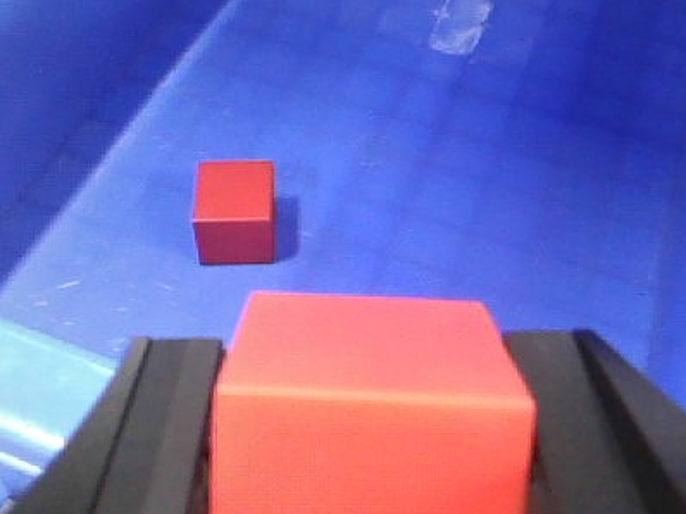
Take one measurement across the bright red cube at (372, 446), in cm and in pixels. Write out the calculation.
Real span ≈ 3.4 cm
Endpoints: (211, 446), (533, 446)
Span in the image = 533 − 211 = 322 px
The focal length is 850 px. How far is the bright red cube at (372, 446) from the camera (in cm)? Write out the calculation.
Distance from the camera = focal length × real span ÷ span in the image = 850 × 3.4 ÷ 322 = 9.0 cm
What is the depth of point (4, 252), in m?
0.40
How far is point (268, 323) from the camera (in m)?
0.11
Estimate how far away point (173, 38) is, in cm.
50.1
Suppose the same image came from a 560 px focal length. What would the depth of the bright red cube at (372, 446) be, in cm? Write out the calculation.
Distance from the camera = focal length × real span ÷ span in the image = 560 × 3.4 ÷ 322 = 5.9 cm
